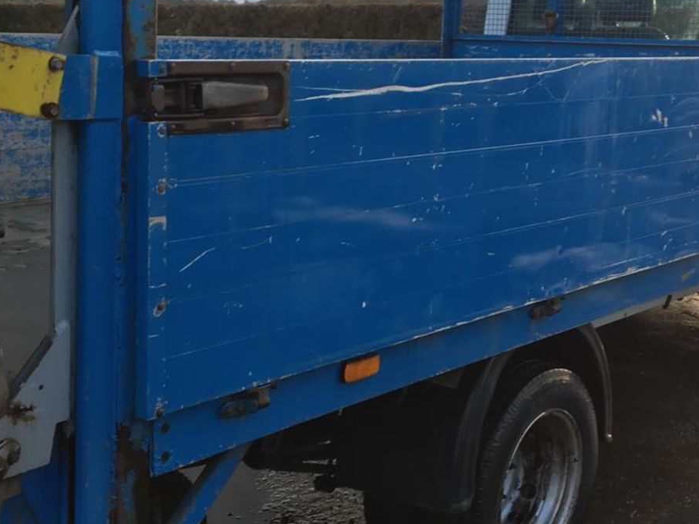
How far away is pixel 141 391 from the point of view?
7.59ft

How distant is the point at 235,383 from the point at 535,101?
4.16 ft

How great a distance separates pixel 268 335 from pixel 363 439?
3.04 ft

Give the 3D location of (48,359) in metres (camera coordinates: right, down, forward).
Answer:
(-0.61, 0.20, 2.27)

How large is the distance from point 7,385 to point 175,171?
0.54 meters

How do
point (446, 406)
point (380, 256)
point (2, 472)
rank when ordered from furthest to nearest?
point (446, 406) > point (380, 256) > point (2, 472)

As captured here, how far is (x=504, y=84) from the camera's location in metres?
3.02

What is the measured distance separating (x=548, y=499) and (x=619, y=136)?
128 centimetres

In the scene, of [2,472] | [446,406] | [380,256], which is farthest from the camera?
[446,406]

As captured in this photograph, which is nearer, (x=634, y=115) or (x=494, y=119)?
(x=494, y=119)

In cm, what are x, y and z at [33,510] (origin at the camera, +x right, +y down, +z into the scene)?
(-68, 54, 243)

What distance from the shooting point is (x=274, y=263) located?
8.13ft

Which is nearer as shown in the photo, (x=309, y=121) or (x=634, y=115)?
(x=309, y=121)

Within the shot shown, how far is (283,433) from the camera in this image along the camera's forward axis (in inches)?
124

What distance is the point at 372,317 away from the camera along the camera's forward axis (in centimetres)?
276

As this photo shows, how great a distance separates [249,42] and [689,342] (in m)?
3.48

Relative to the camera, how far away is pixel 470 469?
127 inches

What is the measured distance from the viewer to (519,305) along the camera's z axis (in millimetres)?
3239

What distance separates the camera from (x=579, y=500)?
12.6 ft

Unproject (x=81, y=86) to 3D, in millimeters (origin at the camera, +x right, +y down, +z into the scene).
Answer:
(-513, -338, 2143)

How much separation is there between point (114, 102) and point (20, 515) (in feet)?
3.07

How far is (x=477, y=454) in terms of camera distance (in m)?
3.27

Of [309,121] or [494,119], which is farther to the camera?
[494,119]
